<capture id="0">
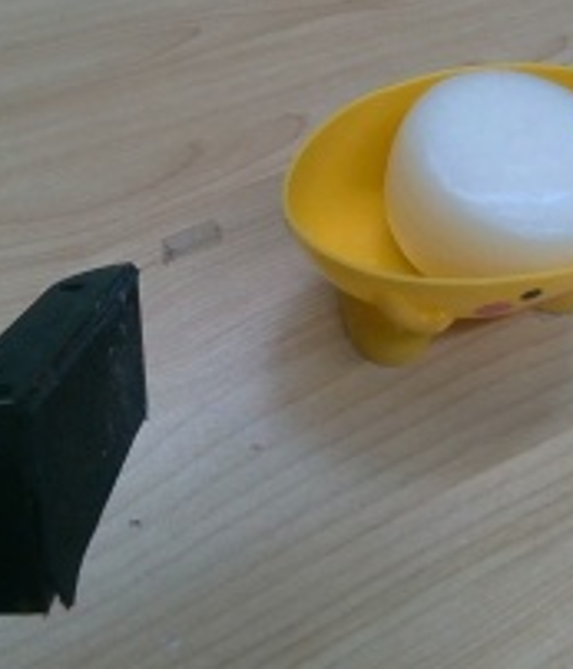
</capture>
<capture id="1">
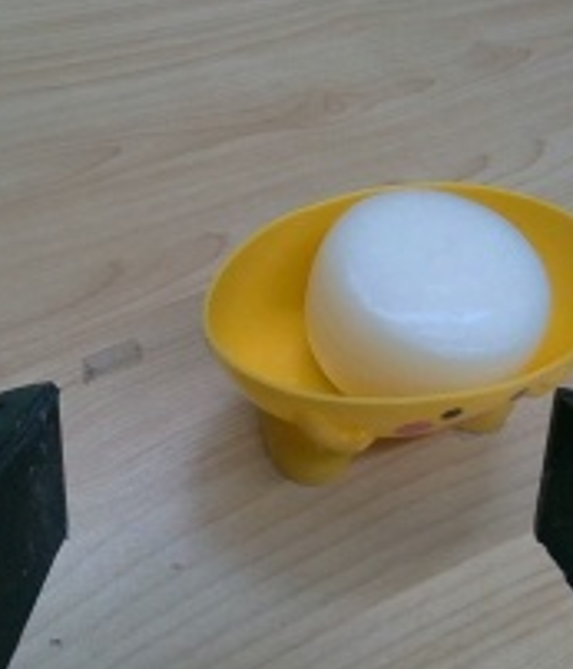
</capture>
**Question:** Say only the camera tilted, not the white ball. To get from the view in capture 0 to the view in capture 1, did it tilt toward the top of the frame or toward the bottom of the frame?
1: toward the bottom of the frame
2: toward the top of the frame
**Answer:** 2

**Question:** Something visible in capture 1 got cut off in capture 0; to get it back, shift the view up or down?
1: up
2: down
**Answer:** 1

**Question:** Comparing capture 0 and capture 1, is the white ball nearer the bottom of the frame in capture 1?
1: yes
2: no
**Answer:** 1

